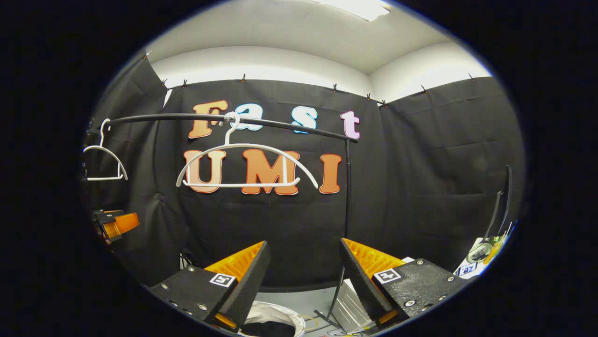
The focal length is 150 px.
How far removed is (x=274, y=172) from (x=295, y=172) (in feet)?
0.504

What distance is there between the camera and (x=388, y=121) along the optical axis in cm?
121.8

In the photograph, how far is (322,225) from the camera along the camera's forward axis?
1.093m

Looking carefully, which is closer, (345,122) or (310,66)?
(345,122)

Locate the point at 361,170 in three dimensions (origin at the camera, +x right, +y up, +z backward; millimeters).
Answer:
(521, 19, -1182)

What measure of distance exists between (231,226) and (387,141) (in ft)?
5.271

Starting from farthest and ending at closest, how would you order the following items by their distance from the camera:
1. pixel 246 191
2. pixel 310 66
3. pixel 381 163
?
1. pixel 310 66
2. pixel 381 163
3. pixel 246 191

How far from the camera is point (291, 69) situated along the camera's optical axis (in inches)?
61.62

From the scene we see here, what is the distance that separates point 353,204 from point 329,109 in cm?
92.6

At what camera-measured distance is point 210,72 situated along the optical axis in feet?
3.980

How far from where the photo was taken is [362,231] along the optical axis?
3.759 ft

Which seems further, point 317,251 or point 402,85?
point 402,85

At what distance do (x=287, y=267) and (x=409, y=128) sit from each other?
171.5 cm

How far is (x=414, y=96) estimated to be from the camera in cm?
88.9

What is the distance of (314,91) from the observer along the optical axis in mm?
1137

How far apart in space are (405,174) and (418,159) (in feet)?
0.660

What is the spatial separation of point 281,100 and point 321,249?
1.401m

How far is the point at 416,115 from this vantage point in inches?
36.04

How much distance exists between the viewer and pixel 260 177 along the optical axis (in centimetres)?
102.1

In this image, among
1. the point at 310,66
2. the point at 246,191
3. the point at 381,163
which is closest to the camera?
the point at 246,191

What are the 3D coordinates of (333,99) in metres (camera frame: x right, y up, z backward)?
(0.306, 0.744, -1.182)

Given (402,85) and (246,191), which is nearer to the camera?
(246,191)

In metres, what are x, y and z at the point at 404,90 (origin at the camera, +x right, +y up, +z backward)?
(1.378, 1.213, -1.312)
